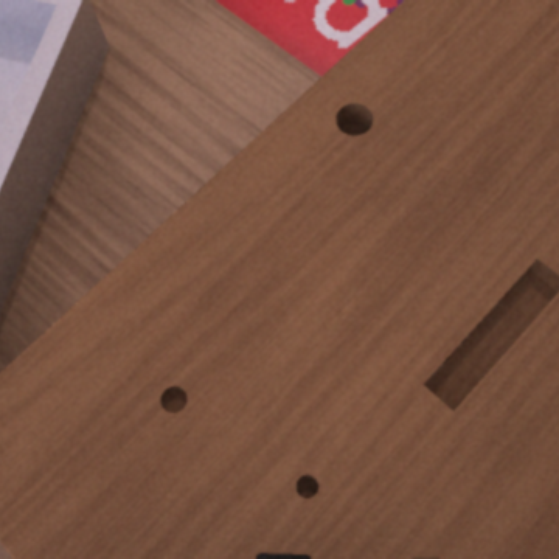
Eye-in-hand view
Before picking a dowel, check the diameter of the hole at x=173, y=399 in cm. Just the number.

0.6

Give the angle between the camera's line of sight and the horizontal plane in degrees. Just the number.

70

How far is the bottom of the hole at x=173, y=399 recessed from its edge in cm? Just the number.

0.4

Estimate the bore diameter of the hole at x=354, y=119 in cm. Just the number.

0.9

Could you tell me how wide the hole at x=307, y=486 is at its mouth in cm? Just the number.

0.5

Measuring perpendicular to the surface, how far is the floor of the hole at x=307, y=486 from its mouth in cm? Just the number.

0.5

